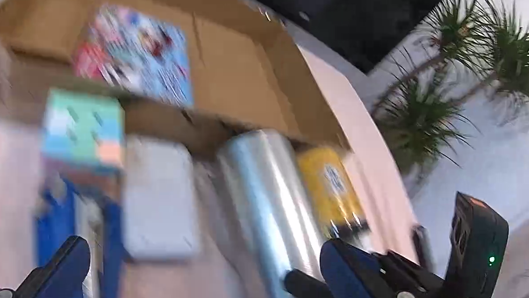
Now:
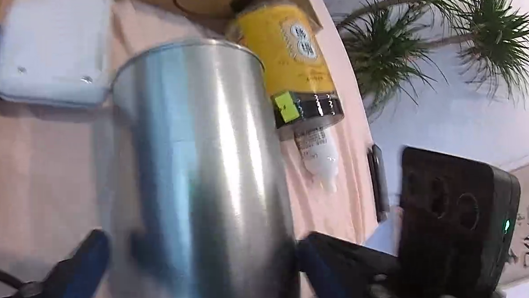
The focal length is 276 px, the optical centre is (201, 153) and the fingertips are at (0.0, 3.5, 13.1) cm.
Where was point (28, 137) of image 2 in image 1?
[152, 282]
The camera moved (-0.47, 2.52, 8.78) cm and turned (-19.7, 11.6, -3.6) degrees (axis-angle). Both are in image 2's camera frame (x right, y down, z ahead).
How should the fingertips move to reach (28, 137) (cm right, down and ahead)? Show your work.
In image 1: (152, 282)
Lens distortion: too large to triangulate
Estimated depth ≈ 14.3 cm
Right of the camera ≈ -10.5 cm
Down from the camera ≈ -1.0 cm
From the fingertips = (right, down, depth) − fingertips = (-10.5, -1.0, 14.3) − (0.0, 3.5, 13.1) = (-10.5, -4.5, 1.2) cm
Is that point where the fingertips would close? no
